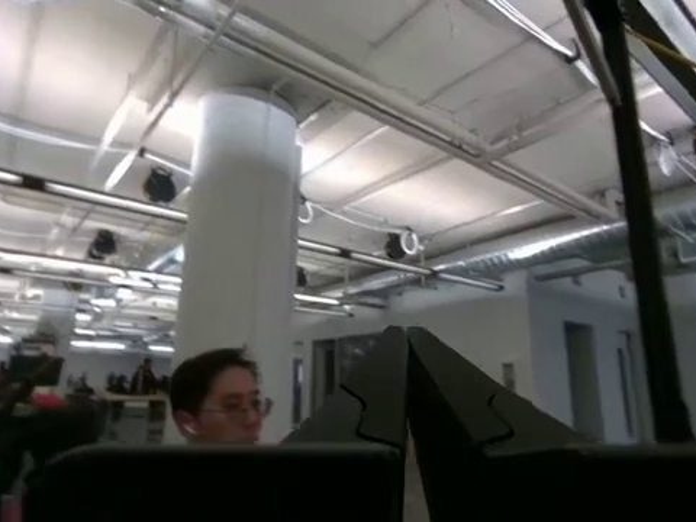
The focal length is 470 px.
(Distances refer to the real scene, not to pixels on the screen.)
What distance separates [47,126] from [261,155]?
1.821 m

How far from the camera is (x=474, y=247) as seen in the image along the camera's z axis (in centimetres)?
536.3

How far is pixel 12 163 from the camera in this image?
13.191ft

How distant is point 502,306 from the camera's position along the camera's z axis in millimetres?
5687

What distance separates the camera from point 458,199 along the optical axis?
4.653 metres

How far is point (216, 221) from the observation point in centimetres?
297.1

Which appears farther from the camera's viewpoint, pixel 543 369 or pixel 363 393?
pixel 543 369

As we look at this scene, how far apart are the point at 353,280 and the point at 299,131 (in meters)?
2.660

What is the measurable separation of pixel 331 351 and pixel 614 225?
11.253 feet

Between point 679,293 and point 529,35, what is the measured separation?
3789 mm

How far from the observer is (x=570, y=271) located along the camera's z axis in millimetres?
5500

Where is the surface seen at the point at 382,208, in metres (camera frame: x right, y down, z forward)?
(0.354, -0.541, 4.825)

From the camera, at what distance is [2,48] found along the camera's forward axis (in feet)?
9.616

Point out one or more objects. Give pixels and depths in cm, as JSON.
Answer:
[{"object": "person", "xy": [222, 395], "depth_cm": 102.8}]

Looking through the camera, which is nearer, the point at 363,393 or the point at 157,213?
the point at 363,393

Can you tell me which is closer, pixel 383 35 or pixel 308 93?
pixel 383 35

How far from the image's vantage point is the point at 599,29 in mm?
865

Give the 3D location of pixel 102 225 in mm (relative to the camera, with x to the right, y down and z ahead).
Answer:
(-2569, -371, 5015)
